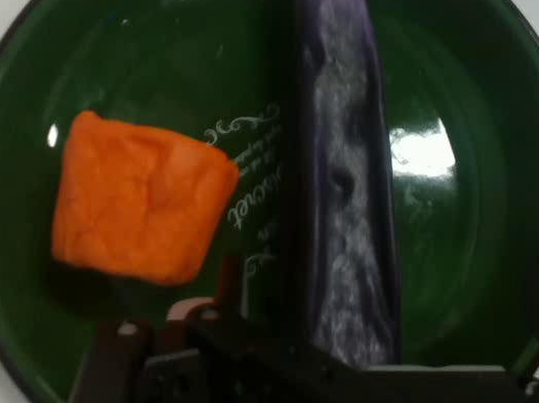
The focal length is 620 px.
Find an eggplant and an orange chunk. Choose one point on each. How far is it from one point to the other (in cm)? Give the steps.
Eggplant: at (343, 178), depth ≈ 20.6 cm
Orange chunk: at (142, 209), depth ≈ 19.0 cm
Offset across the image ≈ 6.4 cm
Depth offset = 20.6 - 19.0 = 1.6 cm
Straight-line distance = sqrt(offset across the image^2 + depth offset^2) = sqrt(6.4^2 + 1.6^2) = 6.6 cm
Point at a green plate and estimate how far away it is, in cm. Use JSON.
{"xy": [484, 55], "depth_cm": 25.4}
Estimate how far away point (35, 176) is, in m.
0.23
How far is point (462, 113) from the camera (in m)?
0.26
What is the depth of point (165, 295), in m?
0.24
